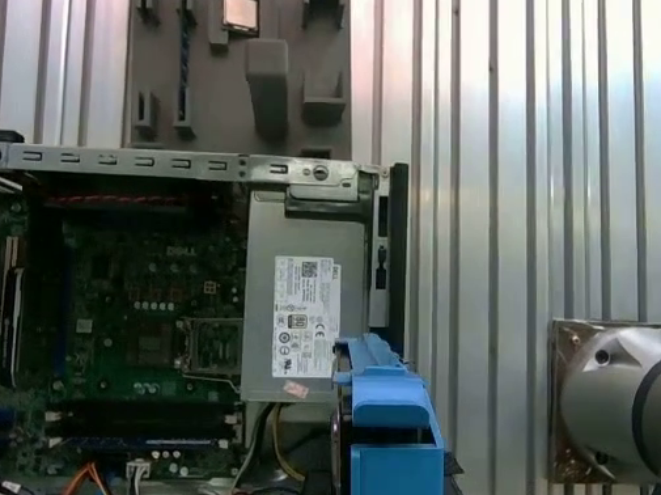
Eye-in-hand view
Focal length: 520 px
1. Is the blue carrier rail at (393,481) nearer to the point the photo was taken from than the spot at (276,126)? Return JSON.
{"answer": true}
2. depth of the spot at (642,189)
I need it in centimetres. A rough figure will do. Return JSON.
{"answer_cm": 53}
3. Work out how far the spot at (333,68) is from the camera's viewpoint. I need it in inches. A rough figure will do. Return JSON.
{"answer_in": 20}
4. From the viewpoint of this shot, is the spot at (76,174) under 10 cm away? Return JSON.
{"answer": false}
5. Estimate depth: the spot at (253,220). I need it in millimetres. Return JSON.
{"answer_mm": 339}
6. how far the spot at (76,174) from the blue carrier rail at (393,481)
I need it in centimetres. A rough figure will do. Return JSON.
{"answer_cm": 29}
